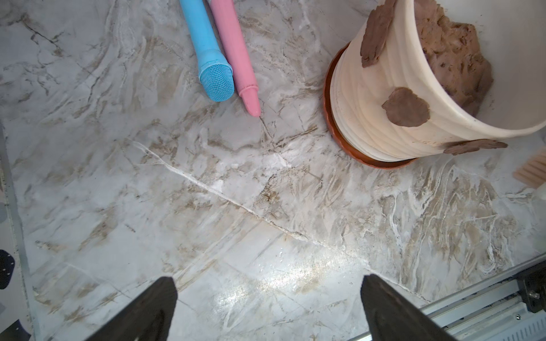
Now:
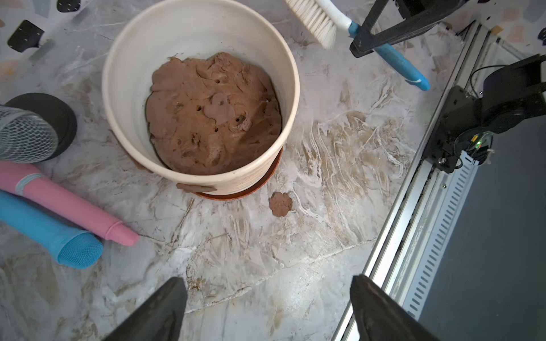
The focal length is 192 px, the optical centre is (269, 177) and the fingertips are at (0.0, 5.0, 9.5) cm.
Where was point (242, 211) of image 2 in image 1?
[345, 175]
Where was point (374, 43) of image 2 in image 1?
out of view
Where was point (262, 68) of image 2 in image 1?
[492, 68]
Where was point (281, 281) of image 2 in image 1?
[333, 260]
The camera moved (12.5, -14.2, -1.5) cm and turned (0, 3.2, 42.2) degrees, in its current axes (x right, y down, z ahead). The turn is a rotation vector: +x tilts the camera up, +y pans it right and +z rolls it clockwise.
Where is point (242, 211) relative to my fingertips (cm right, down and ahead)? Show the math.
Match in image 1: (345, 175)
Lens distortion: small
With the camera's turn undone = (345, 175) rotated by (0, -3.2, -42.2) degrees = (313, 129)
Disparity in y = 129 − 211 = -82 px
Pixels from centre = 129 − 177 = -48 px
Depth = (focal length × move down − pixels from centre × move ahead) ÷ disparity = (192 × (-14.2) − (-48) × (-1.5)) ÷ (-82) = (-2726.4 − 72) ÷ (-82) = -2798.4 ÷ (-82) = 34.1 cm
Right of the camera ≈ -4.8 cm
Down from the camera ≈ 5.8 cm
From the fingertips = (right, down, depth) − fingertips = (-4.8, 5.8, 34.1) − (0.0, 5.0, 9.5) = (-4.8, 0.8, 24.6) cm
Between the fingers? no
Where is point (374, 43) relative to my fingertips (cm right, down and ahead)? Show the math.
Match in image 1: out of view, so can't triangulate
Depth by eye ≈ 19.2 cm
Right of the camera ≈ 10.6 cm
Down from the camera ≈ -12.6 cm
From the fingertips = (right, down, depth) − fingertips = (10.6, -12.6, 19.2) − (0.0, 5.0, 9.5) = (10.6, -17.6, 9.7) cm
Between the fingers? no
